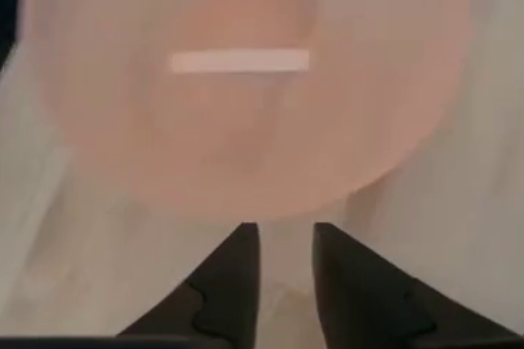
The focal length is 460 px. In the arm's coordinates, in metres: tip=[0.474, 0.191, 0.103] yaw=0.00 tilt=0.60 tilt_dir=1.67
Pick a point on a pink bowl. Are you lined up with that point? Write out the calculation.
Pink bowl: pixel (245, 47)
Where the gripper would land if lowered straight down: (288, 256)
Gap right in the picture ≈ -0.021 m
Gap up in the picture ≈ 0.108 m
Picture right, in the arm's axes = (cos(yaw), sin(yaw)) = (cos(0.00), sin(0.00)) = (1.000, 0.000)
Picture up, in the arm's axes = (-sin(yaw), cos(yaw)) = (0.000, 1.000)
Move = gap right · picture right + gap up · picture up = -0.021 · (1.000, 0.000) + 0.108 · (0.000, 1.000) = (-0.021, 0.108) m
Goal = tip + move = (0.474, 0.191) + (-0.021, 0.108) = (0.453, 0.299) m
Distance to move = √((-0.021)² + 0.108²) = 0.110 m
Lined up (within 0.02 m)? 0.110 ≥ 0.02, so no
